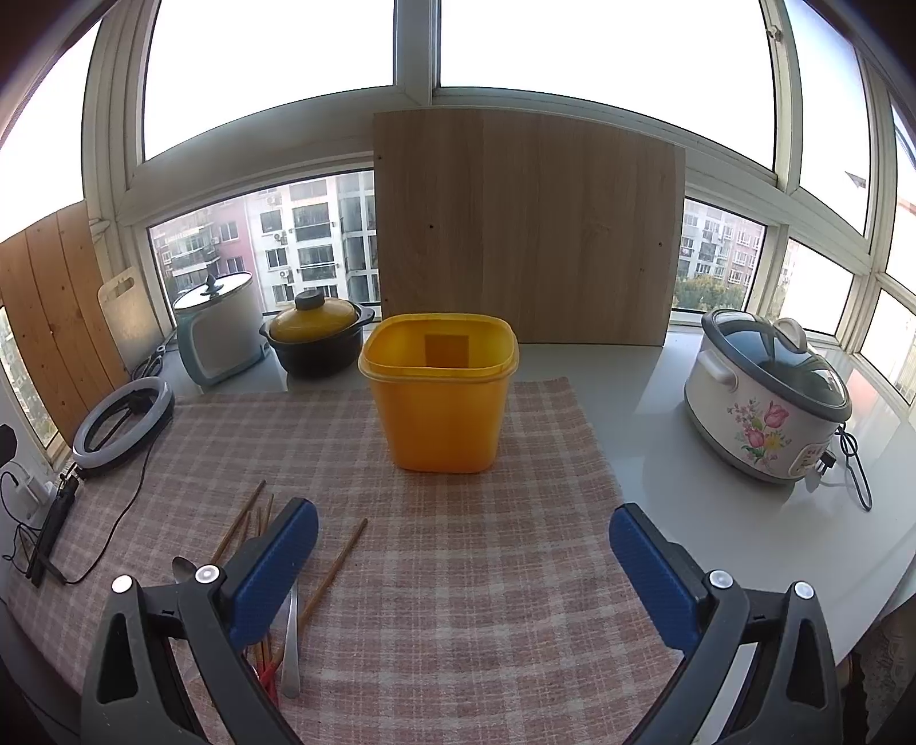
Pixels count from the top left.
Which would more easily pass through a narrow gap, the yellow-lidded pot located at column 316, row 316 or the wooden board located at column 545, row 223?
a) the wooden board
b) the yellow-lidded pot
b
Is it true that the yellow-lidded pot located at column 316, row 316 is anywhere but the right half of the image?
a) yes
b) no
a
If the yellow bin located at column 437, row 371 were used as a stand-in for the size of the wooden board located at column 545, row 223, would that overestimate or underestimate the size of the wooden board located at column 545, row 223?
a) underestimate
b) overestimate
a
